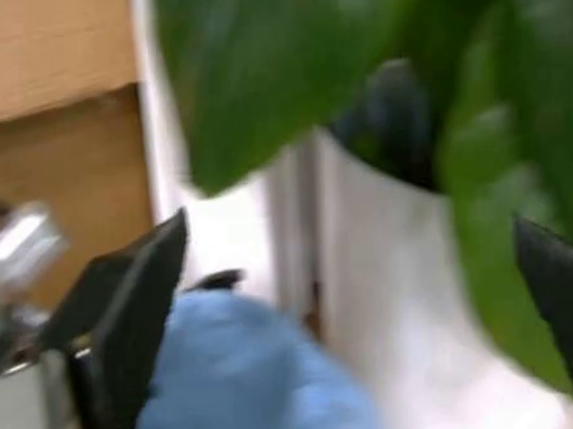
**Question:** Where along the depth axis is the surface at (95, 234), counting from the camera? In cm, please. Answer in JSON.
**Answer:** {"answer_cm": 78.6}

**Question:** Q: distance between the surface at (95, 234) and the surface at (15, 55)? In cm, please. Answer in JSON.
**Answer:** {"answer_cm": 27.1}

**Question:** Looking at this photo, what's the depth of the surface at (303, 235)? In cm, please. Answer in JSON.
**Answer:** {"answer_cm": 80.0}

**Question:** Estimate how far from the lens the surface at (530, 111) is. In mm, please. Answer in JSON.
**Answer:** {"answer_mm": 227}

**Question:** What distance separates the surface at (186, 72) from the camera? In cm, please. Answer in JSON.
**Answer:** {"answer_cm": 22.1}

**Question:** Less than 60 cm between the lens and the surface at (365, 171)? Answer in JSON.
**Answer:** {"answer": true}

